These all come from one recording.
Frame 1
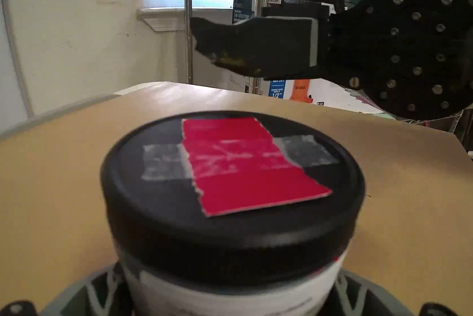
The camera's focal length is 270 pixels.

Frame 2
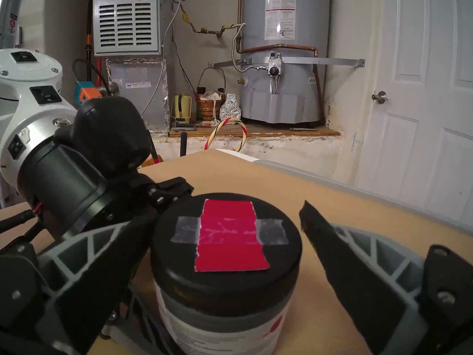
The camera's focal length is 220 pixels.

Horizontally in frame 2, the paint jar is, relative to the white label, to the right.
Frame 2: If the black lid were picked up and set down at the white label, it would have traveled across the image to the left.
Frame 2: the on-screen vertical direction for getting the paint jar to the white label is up
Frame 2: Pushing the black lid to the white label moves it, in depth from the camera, farther
